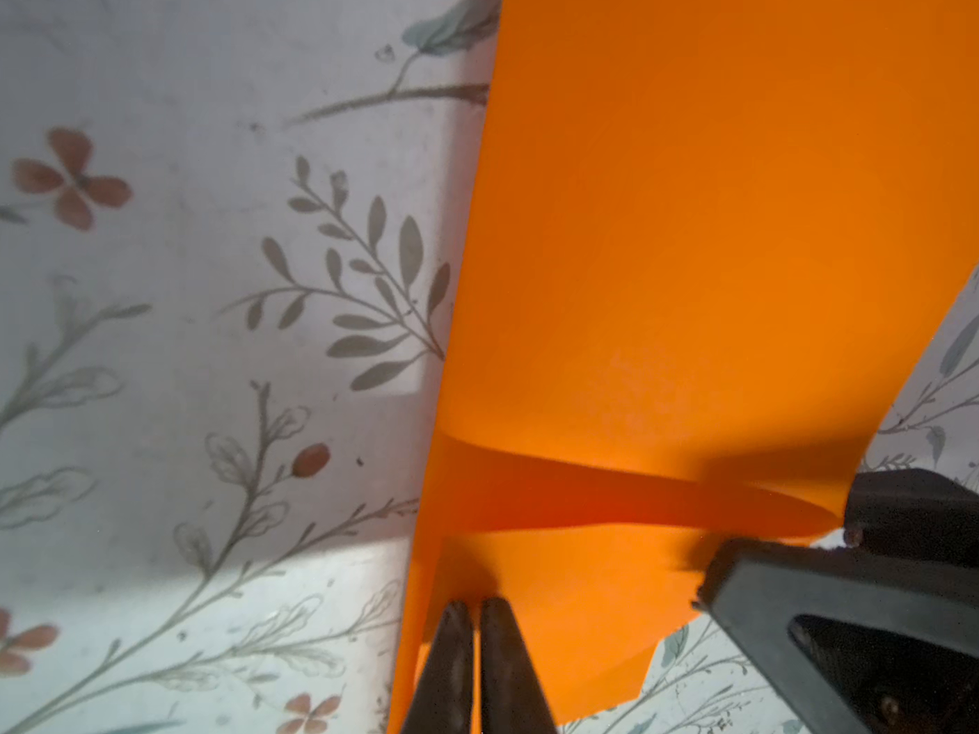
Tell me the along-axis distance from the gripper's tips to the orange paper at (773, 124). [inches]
Around 1.2 inches
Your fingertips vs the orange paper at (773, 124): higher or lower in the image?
Lower
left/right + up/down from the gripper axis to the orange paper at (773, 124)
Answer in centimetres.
Right by 5.4 centimetres, up by 8.6 centimetres
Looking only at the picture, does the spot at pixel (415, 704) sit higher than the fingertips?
No
